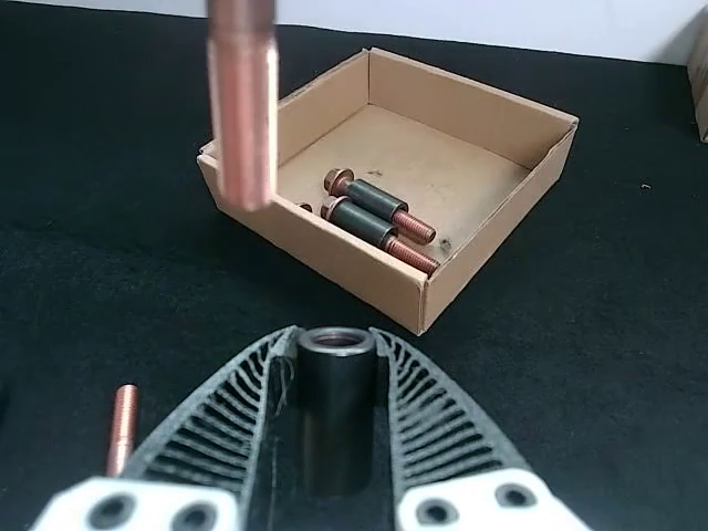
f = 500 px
[request] Tell me how far into the scene the point at [654, 263] sits, measured from the camera.
[reply] It's about 0.273 metres away.
[request] Give me the range from the camera to the dark sleeve located at [334, 425].
[reply] It's about 0.117 metres away.
[request] i need the depth for the point at [287, 156]
[reply] It's 0.349 metres away.
[request] Pick the nearer of the point at [112, 263] and the point at [582, 301].
[reply] the point at [582, 301]
[request] Estimate the distance between the camera and the point at [160, 322].
[reply] The point at [160, 322] sits about 0.272 metres away.
[request] Find the distance between the point at [259, 512] and the camera.
[reply] That's 0.084 metres.
[request] Does the gap between the lens and the point at [111, 34] exceed 0.8 metres?
[reply] No
